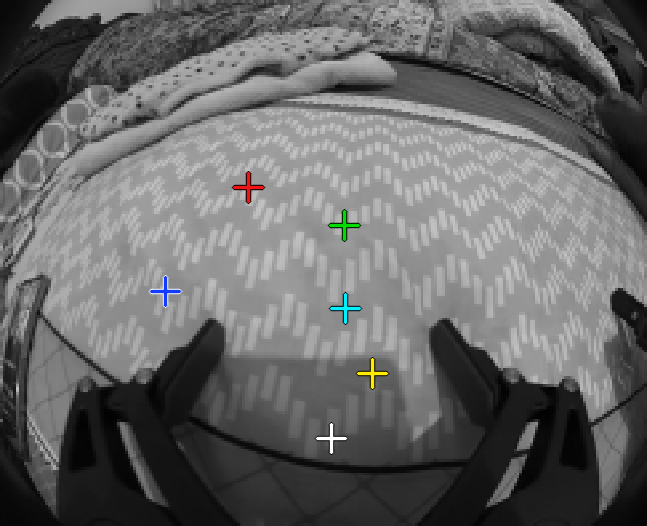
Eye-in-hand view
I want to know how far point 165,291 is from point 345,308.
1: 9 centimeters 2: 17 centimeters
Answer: 1
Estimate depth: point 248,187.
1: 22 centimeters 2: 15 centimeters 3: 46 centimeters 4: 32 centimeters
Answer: 2
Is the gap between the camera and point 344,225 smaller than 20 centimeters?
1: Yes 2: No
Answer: 1
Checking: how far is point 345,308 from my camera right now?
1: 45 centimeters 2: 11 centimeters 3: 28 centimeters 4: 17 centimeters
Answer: 2
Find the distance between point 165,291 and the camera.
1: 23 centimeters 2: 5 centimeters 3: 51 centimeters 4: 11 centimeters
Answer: 4
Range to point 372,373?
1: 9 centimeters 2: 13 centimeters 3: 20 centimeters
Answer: 1
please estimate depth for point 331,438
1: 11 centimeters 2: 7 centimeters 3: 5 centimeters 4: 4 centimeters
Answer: 2
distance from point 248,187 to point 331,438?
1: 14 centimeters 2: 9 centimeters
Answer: 1
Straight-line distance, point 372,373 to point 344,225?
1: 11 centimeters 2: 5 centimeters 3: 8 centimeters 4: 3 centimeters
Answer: 3
